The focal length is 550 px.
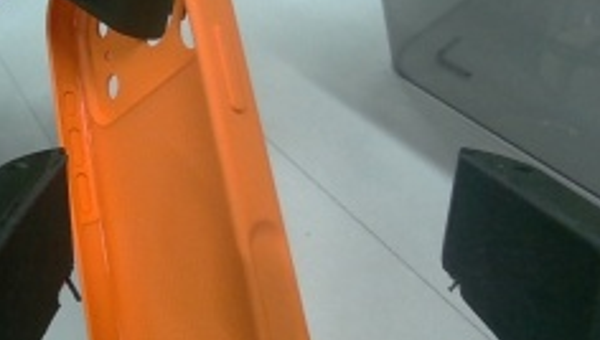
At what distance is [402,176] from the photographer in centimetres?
25.0

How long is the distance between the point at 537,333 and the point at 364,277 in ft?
0.48

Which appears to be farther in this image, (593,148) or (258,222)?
(593,148)

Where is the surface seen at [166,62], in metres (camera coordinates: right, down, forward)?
(-0.034, -0.027, 0.136)

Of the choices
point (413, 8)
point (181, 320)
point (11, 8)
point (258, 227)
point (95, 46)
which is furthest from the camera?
point (11, 8)

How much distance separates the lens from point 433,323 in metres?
0.21

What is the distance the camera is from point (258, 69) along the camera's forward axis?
311 millimetres

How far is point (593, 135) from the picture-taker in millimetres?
206

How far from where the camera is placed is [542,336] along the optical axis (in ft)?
0.27

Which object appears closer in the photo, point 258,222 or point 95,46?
point 258,222

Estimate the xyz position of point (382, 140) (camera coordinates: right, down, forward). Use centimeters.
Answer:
(3.7, -1.4, 26.4)

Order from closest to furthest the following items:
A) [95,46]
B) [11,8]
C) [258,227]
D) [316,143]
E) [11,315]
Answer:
1. [11,315]
2. [258,227]
3. [95,46]
4. [316,143]
5. [11,8]

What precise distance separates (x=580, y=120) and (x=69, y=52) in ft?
0.56

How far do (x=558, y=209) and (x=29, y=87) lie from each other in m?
0.35

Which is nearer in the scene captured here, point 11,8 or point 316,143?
point 316,143

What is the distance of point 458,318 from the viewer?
21.1 cm

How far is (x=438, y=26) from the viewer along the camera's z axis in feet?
0.76

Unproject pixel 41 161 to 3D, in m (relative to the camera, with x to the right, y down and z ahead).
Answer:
(-0.040, -0.001, 0.081)

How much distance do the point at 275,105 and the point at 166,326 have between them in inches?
6.77

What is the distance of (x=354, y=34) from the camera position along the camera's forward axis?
0.31 m

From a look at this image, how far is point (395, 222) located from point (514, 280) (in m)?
0.15

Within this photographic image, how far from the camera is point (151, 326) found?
14.3 cm
